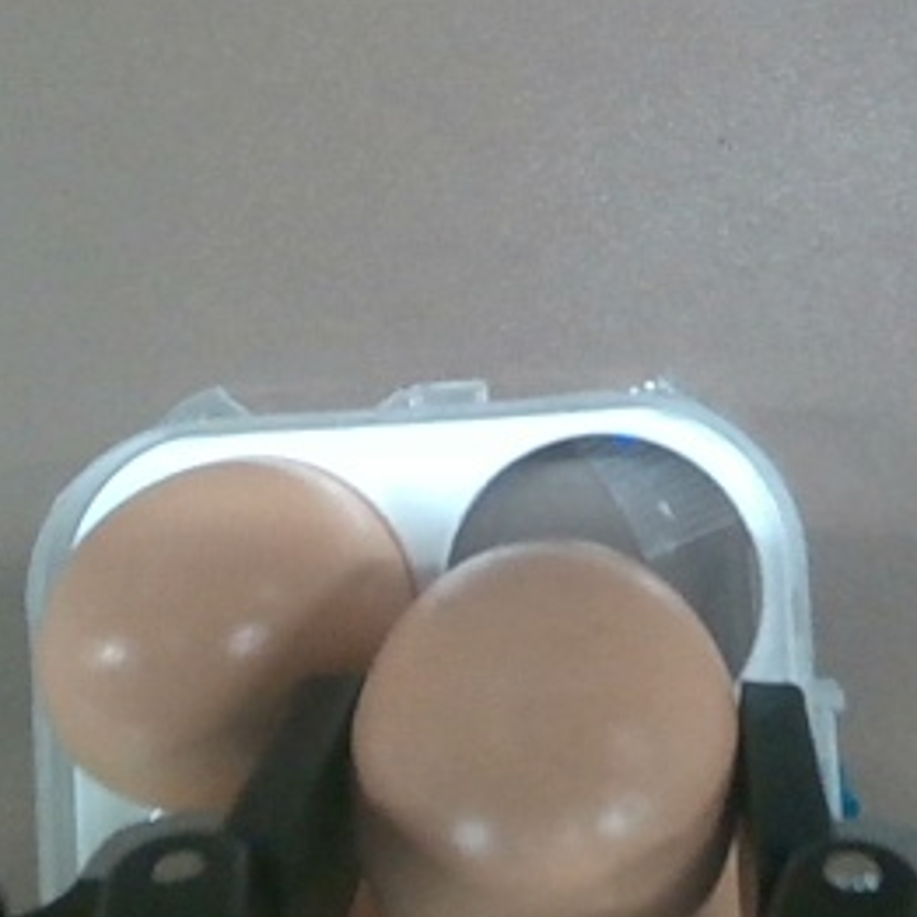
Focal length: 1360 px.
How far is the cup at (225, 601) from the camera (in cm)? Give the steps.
Real span ≈ 4.4 cm
Edges: (74, 753), (341, 486)
Span in pixels = √((341 − 74)² + (753 − 486)²) = 378 px
Depth = focal length × real span / span in pixels = 1360 × 4.4 / 378 = 15.8 cm
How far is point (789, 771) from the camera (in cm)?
13.5
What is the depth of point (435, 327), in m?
0.21
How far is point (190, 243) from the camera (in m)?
0.22
